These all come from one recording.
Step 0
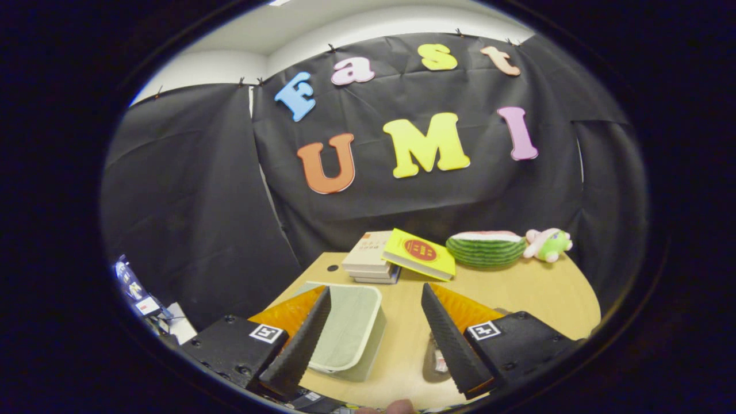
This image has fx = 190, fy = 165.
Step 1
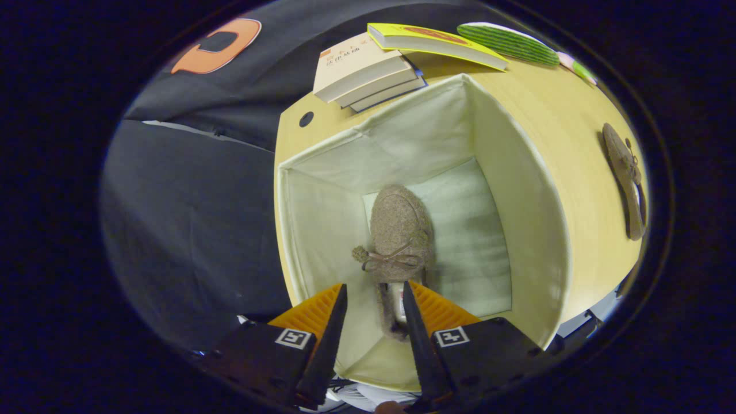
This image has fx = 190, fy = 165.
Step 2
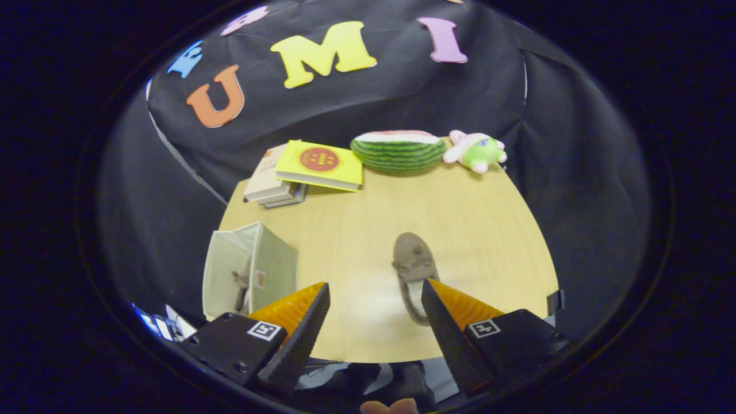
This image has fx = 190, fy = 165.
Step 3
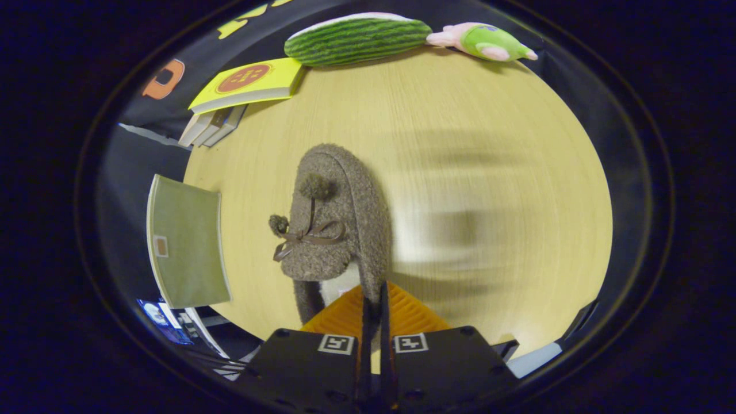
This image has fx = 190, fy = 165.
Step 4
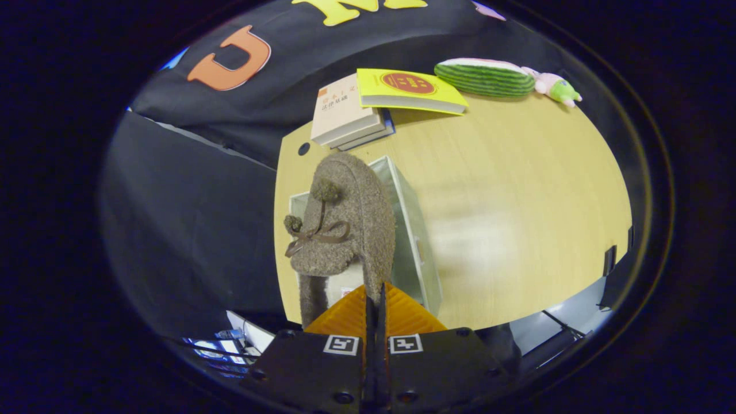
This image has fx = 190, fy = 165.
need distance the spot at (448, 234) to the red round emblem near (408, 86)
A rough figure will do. Approx. 391 mm
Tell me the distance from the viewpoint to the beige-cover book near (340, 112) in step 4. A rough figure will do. Approx. 381 mm
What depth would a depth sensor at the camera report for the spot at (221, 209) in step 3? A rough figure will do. Approx. 282 mm
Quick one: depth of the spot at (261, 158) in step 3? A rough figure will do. Approx. 265 mm
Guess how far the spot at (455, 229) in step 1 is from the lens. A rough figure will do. Approx. 237 mm
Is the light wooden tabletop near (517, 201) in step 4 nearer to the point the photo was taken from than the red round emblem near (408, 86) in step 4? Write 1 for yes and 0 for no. 1
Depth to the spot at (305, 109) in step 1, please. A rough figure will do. Approx. 457 mm
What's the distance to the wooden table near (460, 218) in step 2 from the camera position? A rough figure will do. Approx. 456 mm
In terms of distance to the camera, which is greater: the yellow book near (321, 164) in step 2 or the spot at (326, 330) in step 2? The yellow book near (321, 164) in step 2
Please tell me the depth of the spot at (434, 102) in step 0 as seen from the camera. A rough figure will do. Approx. 659 mm
